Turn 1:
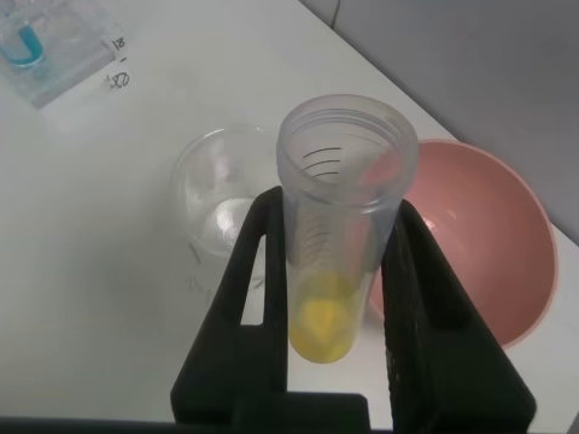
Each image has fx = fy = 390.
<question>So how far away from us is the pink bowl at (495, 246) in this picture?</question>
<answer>303 millimeters</answer>
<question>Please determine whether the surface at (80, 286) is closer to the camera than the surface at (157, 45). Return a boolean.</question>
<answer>true</answer>
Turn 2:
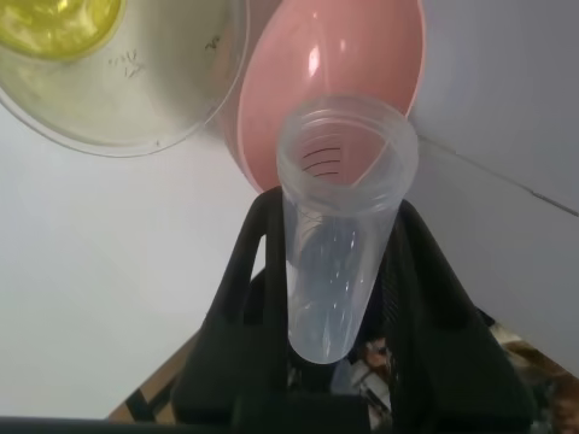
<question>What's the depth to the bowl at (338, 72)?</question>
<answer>289 millimeters</answer>
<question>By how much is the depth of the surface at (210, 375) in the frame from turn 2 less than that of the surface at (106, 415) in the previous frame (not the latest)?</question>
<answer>193 millimeters</answer>
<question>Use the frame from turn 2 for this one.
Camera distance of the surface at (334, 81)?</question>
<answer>293 millimeters</answer>
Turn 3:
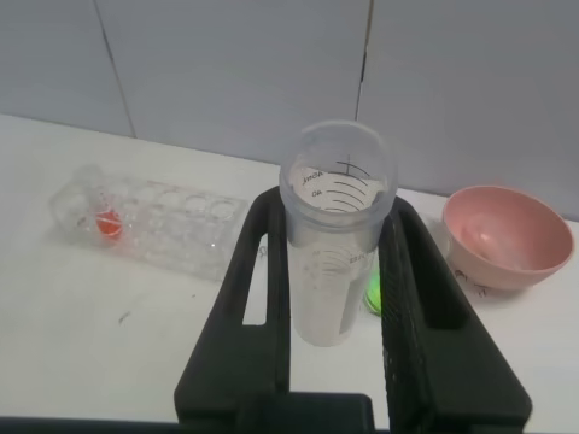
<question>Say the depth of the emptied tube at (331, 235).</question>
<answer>107 millimeters</answer>
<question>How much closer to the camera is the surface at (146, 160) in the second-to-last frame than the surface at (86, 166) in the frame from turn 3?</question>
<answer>387 millimeters</answer>
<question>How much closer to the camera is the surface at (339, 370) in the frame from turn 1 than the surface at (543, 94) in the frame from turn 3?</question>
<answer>178 millimeters</answer>
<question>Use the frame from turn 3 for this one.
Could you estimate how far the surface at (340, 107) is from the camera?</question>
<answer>568 millimeters</answer>
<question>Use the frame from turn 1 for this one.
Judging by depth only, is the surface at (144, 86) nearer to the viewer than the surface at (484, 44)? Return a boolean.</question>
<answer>false</answer>
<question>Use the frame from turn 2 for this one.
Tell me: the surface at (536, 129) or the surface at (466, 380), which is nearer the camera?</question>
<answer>the surface at (466, 380)</answer>
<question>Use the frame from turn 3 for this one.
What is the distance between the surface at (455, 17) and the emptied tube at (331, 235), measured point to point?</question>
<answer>451 millimeters</answer>
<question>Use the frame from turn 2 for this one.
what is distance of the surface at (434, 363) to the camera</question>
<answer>72 millimeters</answer>
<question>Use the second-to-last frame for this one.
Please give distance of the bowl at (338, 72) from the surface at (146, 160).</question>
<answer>150 millimeters</answer>
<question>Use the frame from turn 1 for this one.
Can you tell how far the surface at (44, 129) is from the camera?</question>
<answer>325 millimeters</answer>
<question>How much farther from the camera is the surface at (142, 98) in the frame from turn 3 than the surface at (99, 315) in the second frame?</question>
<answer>369 millimeters</answer>
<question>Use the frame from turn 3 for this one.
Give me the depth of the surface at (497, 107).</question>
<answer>500 millimeters</answer>
